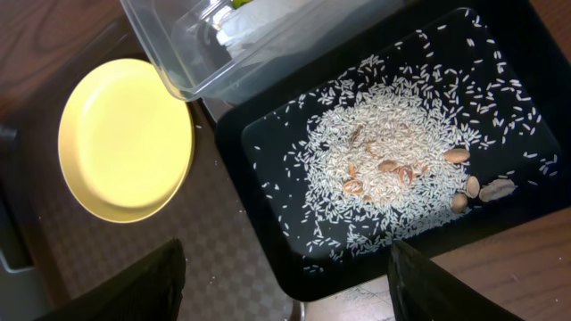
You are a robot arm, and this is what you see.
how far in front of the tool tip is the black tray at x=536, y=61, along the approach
approximately 16.6cm
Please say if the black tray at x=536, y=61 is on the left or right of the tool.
right
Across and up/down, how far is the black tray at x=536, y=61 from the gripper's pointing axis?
19.8cm to the right, 4.8cm up
